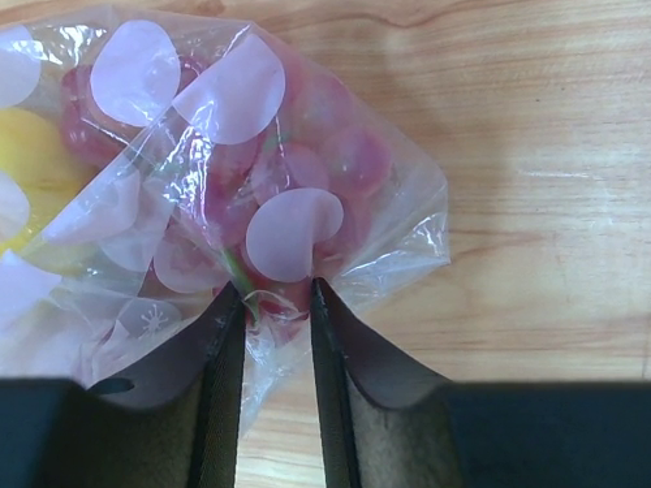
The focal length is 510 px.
1. Would you say point (x=392, y=327) or point (x=527, y=43) is farther from the camera?
Point (x=392, y=327) is deeper.
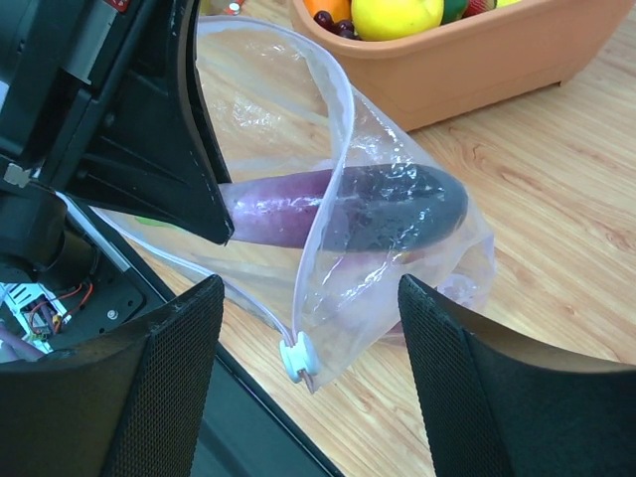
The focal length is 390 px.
2. Would you say point (x=194, y=209) or point (x=423, y=113) is farther from the camera?
Point (x=423, y=113) is deeper.
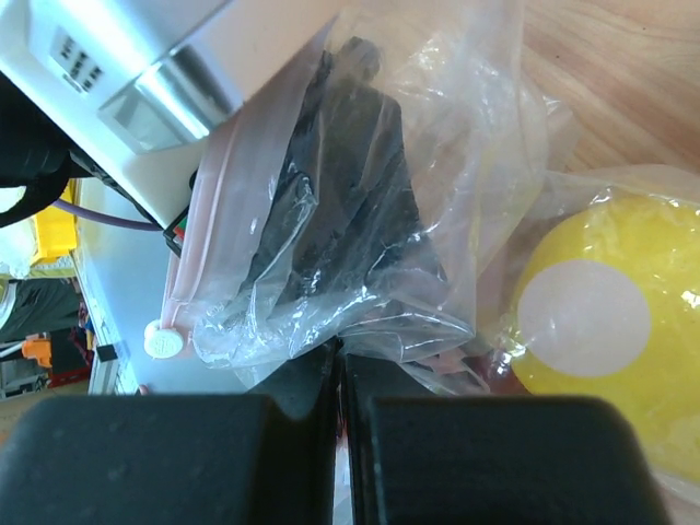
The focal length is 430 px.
3. Would you say point (x=189, y=237) or point (x=561, y=244) is farther from the camera?
Point (x=561, y=244) is deeper.
